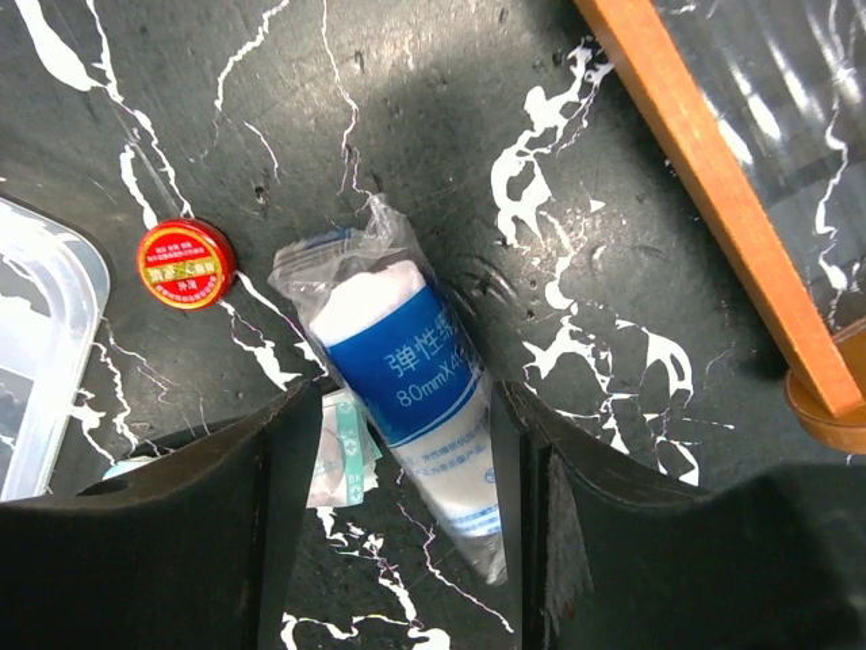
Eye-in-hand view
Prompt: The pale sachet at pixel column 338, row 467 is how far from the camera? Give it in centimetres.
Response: Maybe 16.1 cm.

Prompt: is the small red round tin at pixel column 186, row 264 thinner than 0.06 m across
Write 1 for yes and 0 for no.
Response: 1

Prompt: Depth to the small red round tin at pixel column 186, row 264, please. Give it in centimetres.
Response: It's 14.6 cm away.

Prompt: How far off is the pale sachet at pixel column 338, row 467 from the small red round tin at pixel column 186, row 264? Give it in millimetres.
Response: Close to 73 mm.

